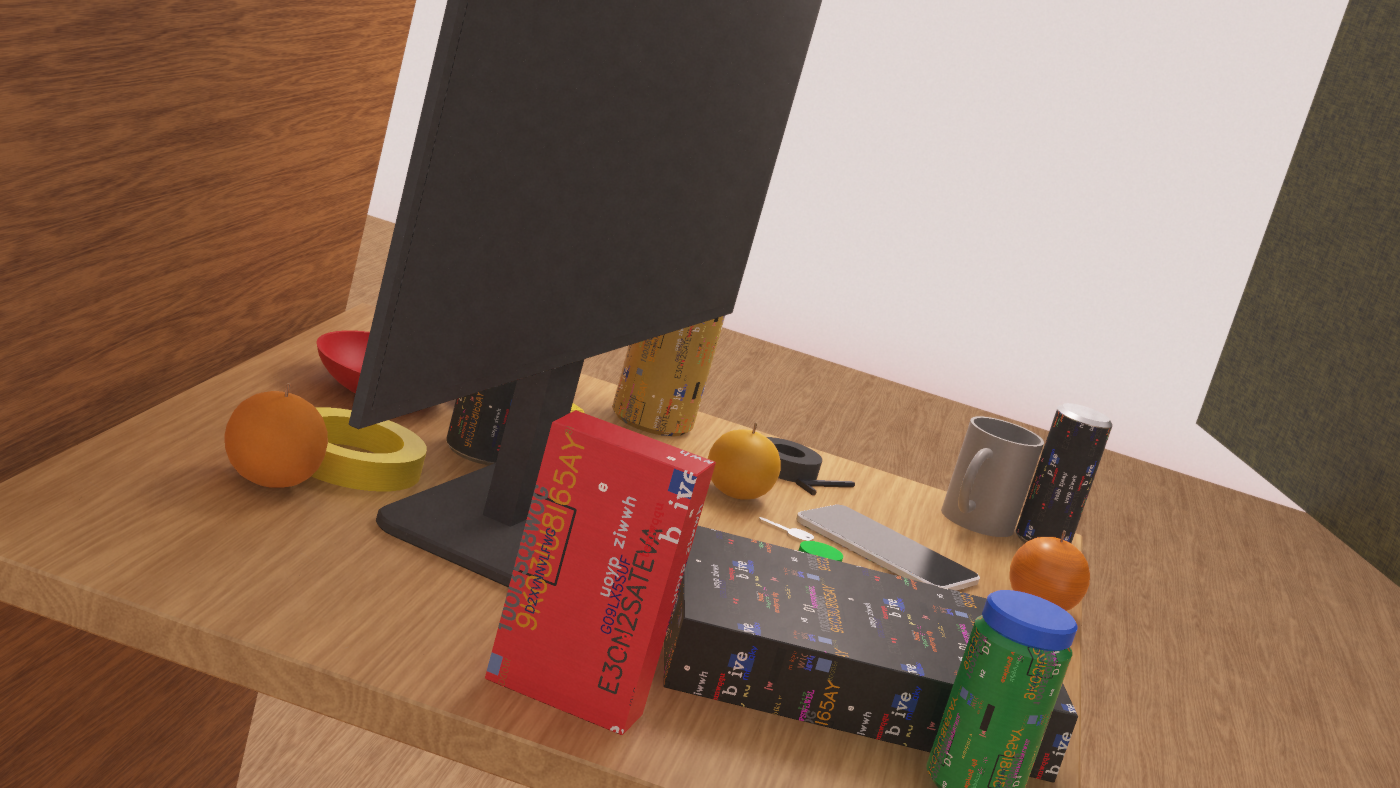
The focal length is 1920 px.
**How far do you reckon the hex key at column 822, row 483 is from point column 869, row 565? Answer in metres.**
0.2

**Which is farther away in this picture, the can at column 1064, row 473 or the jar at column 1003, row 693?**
can

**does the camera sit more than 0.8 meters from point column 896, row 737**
yes

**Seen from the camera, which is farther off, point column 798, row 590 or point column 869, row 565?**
point column 869, row 565

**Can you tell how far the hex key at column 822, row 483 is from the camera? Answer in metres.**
1.8

